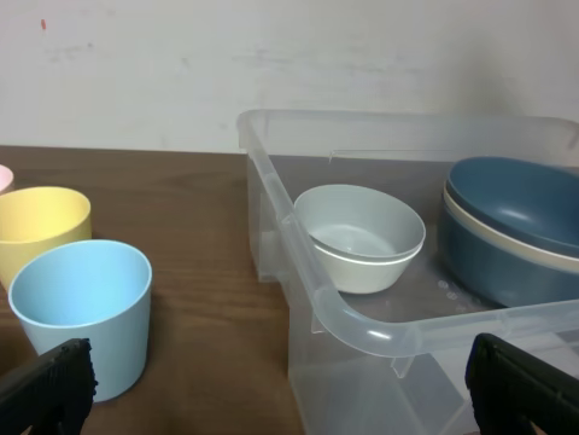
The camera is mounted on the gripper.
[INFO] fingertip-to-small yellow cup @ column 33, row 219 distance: 293 mm
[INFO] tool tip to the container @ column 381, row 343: 71 mm
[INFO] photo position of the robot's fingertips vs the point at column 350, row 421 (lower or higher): higher
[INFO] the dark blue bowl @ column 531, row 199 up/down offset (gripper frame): down by 95 mm
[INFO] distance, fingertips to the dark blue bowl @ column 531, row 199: 433 mm
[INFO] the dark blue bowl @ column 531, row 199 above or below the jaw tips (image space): above
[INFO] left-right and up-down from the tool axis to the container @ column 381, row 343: right by 42 mm / down by 37 mm
